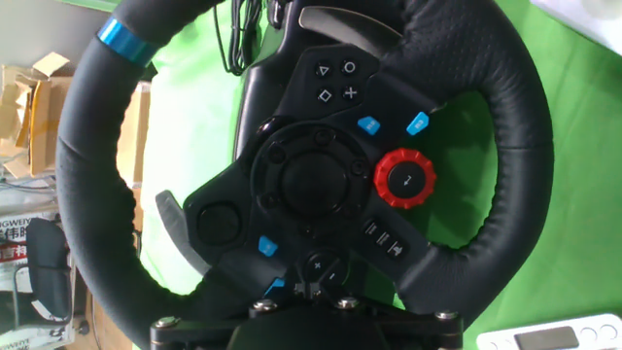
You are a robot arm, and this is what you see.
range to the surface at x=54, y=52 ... 1.66 meters
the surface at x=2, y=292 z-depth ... 2.29 meters
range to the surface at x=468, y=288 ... 0.27 meters
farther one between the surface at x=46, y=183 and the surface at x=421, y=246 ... the surface at x=46, y=183
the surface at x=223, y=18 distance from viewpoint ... 0.54 meters
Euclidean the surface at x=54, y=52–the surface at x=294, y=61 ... 1.71 meters
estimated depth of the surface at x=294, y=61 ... 0.30 meters
